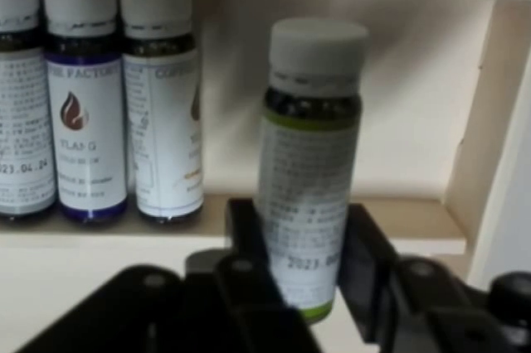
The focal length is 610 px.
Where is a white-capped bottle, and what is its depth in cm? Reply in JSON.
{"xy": [162, 63], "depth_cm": 18.4}
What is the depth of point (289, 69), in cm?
14.8
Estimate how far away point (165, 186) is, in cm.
20.3
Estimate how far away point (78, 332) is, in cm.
10.4
